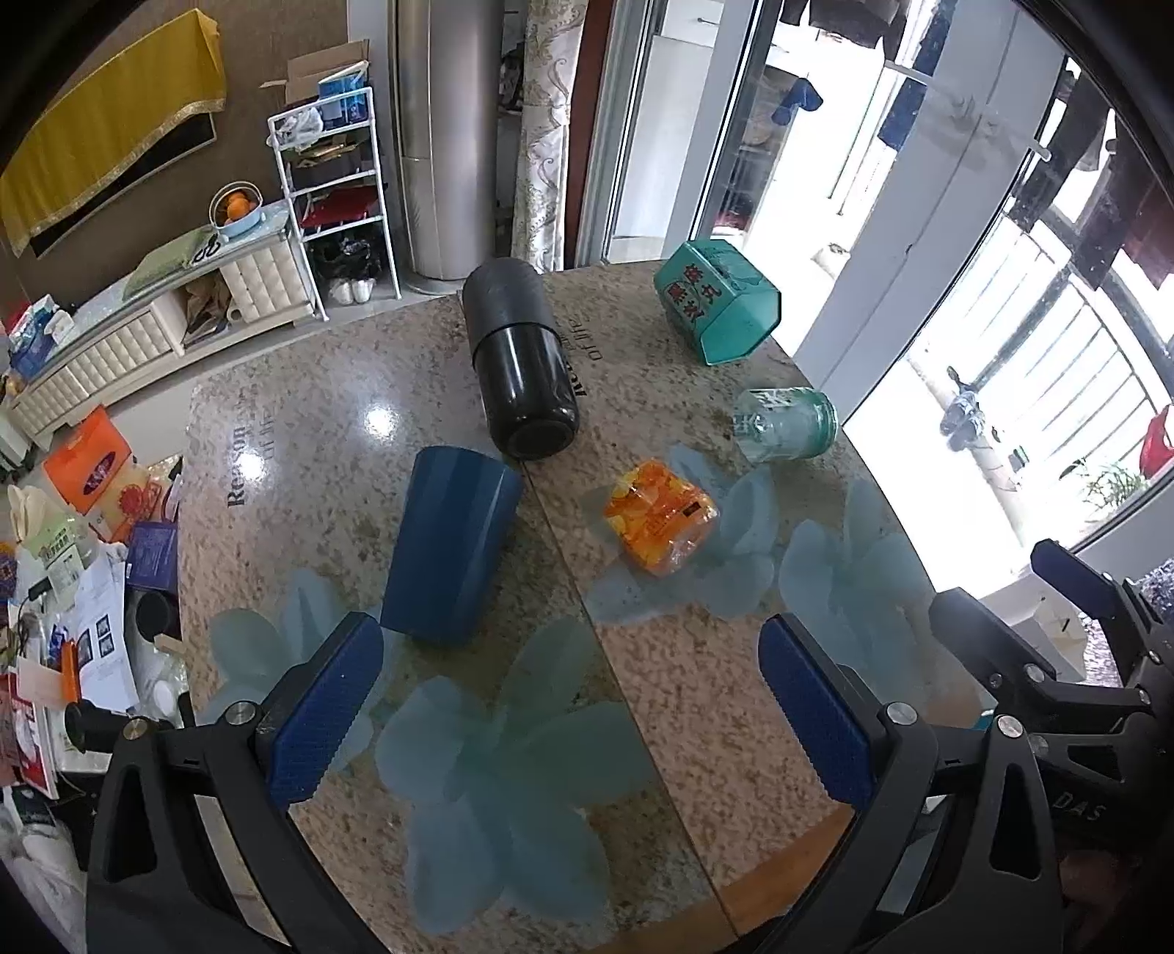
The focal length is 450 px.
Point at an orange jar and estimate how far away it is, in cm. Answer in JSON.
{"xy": [658, 522], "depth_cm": 27.5}
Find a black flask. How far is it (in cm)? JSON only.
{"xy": [518, 375], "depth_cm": 31.1}
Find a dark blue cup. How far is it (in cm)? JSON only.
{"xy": [449, 547], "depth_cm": 25.3}
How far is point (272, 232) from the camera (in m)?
1.028
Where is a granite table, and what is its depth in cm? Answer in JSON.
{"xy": [309, 440], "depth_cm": 34.2}
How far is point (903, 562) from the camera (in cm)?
35.0
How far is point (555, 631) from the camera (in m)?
0.294
